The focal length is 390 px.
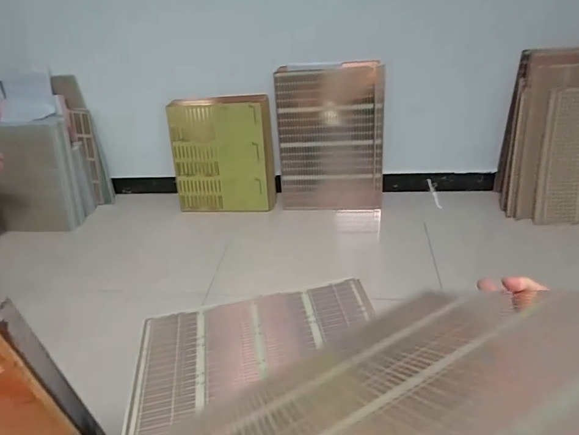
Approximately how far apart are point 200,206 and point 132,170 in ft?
2.839

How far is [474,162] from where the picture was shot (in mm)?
1734

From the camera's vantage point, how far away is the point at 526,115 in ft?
4.655

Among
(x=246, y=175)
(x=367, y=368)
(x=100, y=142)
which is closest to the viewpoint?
(x=367, y=368)

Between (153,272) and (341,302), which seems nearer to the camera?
(341,302)

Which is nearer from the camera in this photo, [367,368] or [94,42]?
[367,368]

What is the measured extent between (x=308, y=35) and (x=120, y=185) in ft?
3.998

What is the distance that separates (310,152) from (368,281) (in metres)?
0.648

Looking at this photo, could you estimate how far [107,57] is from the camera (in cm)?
213.3

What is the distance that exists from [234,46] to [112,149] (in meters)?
0.958

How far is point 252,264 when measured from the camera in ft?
6.619

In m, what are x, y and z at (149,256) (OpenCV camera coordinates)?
(-0.742, 0.210, 2.091)

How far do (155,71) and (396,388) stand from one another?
2322 mm

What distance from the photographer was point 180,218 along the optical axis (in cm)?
208.1

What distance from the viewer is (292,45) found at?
2050 mm

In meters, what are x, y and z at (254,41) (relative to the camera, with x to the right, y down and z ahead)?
(-0.186, -0.945, 2.116)

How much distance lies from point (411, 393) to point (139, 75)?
2.352 meters

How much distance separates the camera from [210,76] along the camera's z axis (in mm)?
2236

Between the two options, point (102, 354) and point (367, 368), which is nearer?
point (367, 368)

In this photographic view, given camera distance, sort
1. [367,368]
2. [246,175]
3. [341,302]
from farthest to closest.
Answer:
1. [246,175]
2. [341,302]
3. [367,368]

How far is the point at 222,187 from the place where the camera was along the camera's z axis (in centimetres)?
180.2

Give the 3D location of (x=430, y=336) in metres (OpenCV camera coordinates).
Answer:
(0.118, 0.100, 0.330)

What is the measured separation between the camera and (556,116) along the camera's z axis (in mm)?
1377
